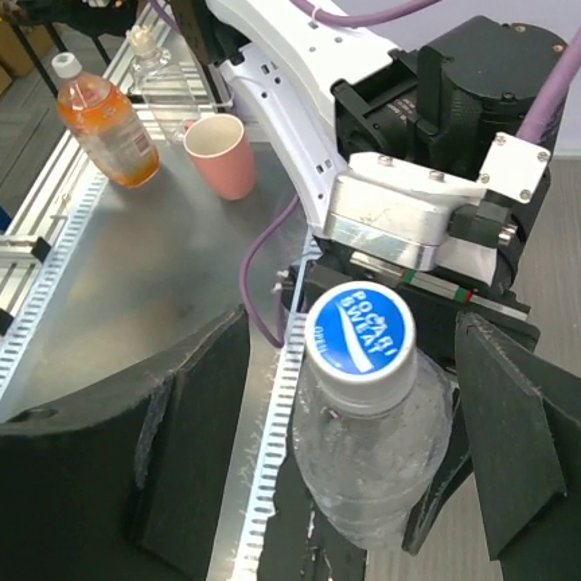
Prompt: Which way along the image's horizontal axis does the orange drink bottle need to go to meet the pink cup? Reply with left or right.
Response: right

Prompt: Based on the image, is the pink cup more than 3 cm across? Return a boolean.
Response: true

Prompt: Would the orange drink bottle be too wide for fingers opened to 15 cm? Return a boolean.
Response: false

